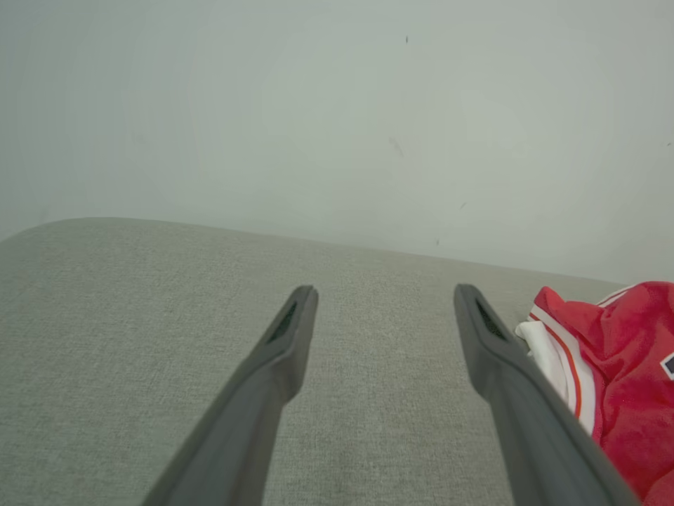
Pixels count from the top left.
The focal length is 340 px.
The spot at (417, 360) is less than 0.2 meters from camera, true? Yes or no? No.
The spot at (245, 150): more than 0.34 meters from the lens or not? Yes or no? Yes.
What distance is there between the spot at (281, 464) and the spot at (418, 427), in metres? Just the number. 0.081
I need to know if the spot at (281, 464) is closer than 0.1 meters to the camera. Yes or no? No.
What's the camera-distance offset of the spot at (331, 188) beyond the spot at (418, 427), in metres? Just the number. 0.450
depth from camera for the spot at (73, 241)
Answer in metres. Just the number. 0.354
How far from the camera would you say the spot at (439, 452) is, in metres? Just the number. 0.185
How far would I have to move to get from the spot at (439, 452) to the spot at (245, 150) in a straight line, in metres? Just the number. 0.564
